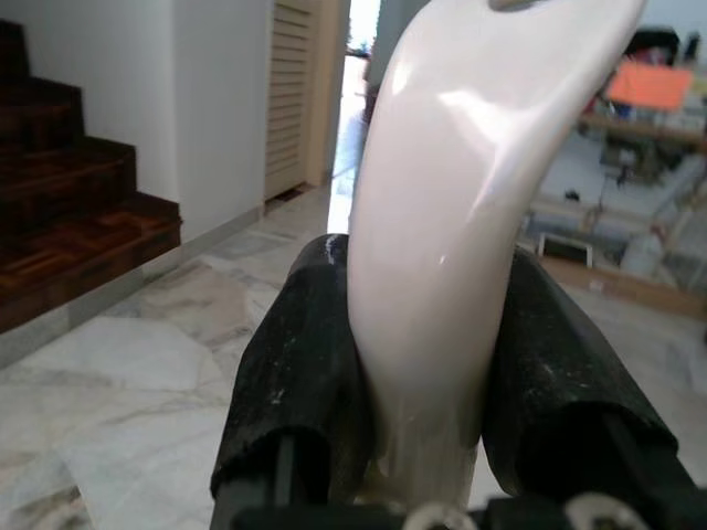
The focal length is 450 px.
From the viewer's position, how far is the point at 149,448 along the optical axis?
92.2 centimetres

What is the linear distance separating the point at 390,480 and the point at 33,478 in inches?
42.07

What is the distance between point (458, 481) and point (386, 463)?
1.5cm

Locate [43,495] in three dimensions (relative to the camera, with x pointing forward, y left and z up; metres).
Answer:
(0.827, 0.583, -0.438)

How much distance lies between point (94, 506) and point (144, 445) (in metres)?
0.132

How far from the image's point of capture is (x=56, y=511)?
0.808 meters

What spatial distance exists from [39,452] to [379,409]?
43.60 inches

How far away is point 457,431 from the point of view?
65 millimetres

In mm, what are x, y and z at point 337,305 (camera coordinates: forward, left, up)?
(65, 3, -7)

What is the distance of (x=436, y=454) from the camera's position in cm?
6.6

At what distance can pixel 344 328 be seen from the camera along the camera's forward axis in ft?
0.204

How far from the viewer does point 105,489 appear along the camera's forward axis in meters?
0.846

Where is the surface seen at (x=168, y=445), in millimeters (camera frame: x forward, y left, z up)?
(935, 399, -393)

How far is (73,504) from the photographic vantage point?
820 millimetres

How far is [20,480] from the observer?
843 millimetres

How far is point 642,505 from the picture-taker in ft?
0.215

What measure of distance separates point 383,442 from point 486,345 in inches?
0.83
